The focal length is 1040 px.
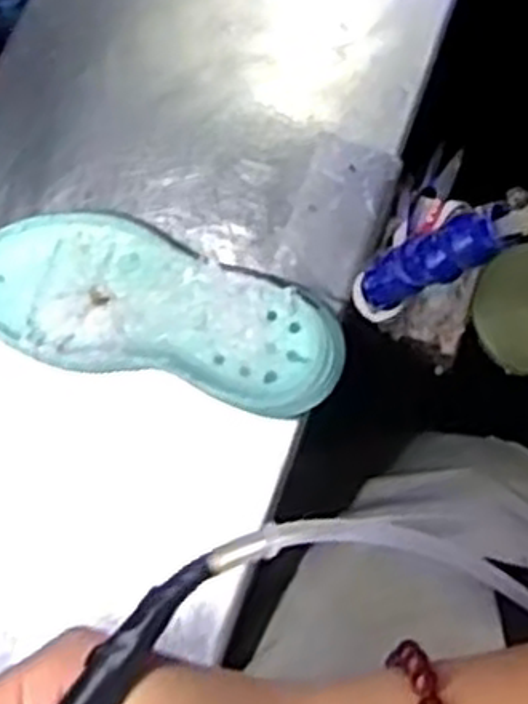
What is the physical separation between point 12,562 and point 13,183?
198mm

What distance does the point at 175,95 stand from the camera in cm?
58.3

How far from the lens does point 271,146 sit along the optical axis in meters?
0.578

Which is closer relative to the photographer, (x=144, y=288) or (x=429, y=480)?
(x=144, y=288)

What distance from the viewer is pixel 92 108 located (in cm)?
58.3

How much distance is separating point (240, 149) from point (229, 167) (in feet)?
0.040

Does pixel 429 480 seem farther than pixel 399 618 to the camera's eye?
Yes

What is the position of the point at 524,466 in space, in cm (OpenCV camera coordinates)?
(16.2, 6.9, 65.5)

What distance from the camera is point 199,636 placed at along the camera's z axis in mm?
547

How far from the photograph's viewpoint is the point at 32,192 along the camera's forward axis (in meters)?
0.578

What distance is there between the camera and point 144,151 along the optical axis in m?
0.582

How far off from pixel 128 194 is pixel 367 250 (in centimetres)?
13.6

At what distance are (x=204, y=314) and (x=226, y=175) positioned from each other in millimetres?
87

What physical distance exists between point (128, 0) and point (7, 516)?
0.944 ft

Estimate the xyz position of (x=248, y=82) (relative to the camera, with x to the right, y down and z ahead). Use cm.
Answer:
(-1.0, -15.4, 58.0)

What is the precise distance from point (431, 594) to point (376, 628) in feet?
0.109

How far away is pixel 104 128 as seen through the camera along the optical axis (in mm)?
583

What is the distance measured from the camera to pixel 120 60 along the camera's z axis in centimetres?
58.4

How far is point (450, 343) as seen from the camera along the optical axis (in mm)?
603

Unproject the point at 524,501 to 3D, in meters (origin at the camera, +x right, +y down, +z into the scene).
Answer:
(0.148, 0.083, 0.600)
